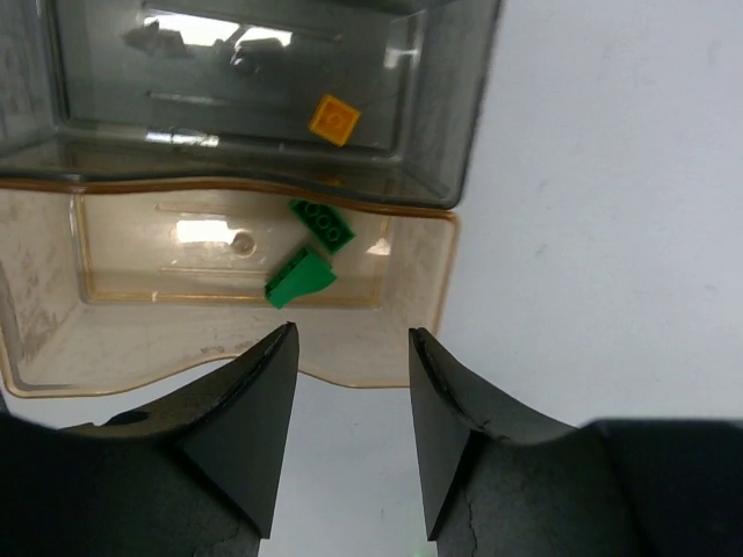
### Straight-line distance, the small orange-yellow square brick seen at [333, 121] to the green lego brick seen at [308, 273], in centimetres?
7.0cm.

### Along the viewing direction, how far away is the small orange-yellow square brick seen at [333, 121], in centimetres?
19.7cm.

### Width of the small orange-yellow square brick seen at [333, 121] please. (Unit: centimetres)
1.7cm.

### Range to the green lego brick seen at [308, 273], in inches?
8.5in.

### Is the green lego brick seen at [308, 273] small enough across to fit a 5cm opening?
Yes.

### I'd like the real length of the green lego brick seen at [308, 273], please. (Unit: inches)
1.3in.

